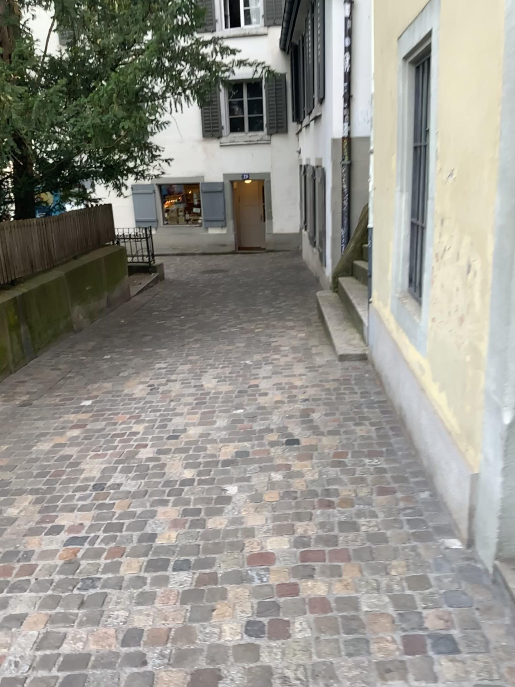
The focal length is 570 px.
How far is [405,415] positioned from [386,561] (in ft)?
4.06

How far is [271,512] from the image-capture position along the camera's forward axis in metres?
2.77

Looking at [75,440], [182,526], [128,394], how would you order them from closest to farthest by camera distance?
[182,526] → [75,440] → [128,394]

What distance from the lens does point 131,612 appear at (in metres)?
2.19

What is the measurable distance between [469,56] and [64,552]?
8.88ft

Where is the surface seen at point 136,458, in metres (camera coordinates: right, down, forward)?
(-0.73, 0.75, 3.49)

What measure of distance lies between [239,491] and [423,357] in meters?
1.21

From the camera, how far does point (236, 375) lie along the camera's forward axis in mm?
4891

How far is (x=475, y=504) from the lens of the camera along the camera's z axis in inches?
86.1

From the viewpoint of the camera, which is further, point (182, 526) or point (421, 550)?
point (182, 526)

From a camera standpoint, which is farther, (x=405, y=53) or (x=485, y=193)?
(x=405, y=53)

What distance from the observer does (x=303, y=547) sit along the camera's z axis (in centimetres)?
247

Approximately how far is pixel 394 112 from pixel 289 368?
221 cm

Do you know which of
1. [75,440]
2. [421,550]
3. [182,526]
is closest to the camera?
[421,550]

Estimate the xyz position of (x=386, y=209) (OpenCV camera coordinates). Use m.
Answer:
(0.89, -0.87, 3.92)

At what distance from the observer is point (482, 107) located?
2002 millimetres

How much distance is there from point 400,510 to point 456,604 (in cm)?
64

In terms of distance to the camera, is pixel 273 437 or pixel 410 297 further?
pixel 410 297

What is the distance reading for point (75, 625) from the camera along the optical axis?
7.01 feet

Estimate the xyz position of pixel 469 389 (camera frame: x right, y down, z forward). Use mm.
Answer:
(844, 211, 2256)

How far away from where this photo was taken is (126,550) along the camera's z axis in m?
2.57

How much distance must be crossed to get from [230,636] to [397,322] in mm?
2456

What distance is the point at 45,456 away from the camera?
3641mm
